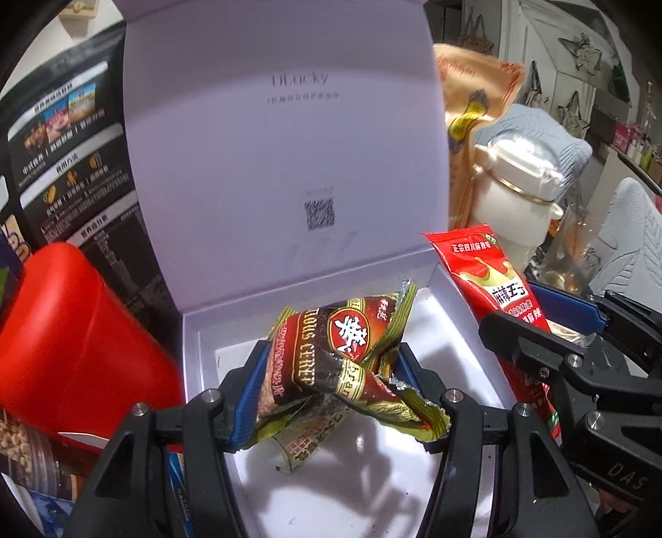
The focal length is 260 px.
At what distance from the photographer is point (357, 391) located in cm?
6.7

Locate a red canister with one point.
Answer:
[70,352]

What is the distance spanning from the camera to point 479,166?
0.598ft

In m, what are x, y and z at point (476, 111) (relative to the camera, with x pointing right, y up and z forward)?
(0.119, 0.137, 0.147)

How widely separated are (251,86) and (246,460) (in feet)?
0.795

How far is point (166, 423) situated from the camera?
0.061 m

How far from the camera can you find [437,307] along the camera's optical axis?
0.227 m

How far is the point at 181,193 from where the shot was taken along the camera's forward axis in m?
0.126

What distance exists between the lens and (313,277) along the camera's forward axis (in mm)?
180

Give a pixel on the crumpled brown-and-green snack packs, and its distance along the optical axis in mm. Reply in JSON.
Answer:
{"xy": [344, 364], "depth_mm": 73}

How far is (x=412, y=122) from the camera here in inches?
5.82

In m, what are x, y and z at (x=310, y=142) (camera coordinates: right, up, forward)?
(-0.011, 0.082, 0.137)

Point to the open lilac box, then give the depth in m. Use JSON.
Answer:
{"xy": [455, 331], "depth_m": 0.209}

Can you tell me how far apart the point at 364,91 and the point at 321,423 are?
219 mm

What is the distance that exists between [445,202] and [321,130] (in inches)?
4.54

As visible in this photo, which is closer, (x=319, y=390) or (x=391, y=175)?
(x=319, y=390)

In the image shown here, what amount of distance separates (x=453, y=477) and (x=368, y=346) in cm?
5.4

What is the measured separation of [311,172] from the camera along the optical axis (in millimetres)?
146

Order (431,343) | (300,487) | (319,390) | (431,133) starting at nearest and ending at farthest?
(319,390) → (300,487) → (431,133) → (431,343)

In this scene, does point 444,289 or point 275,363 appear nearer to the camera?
point 275,363
